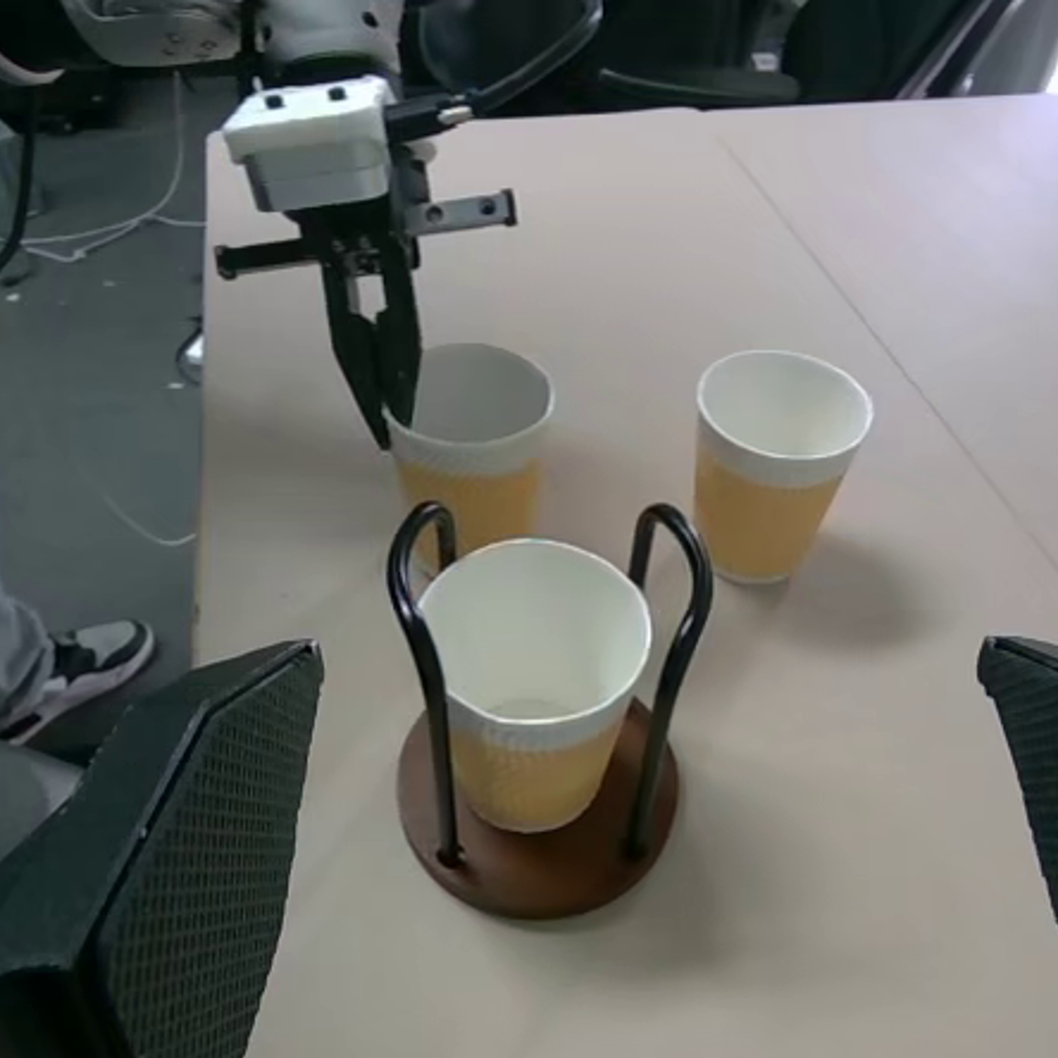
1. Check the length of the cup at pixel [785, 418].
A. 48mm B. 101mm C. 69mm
B. 101mm
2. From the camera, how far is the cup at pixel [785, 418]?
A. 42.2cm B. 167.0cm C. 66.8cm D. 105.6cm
A. 42.2cm
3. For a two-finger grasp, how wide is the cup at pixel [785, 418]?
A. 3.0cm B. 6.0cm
B. 6.0cm
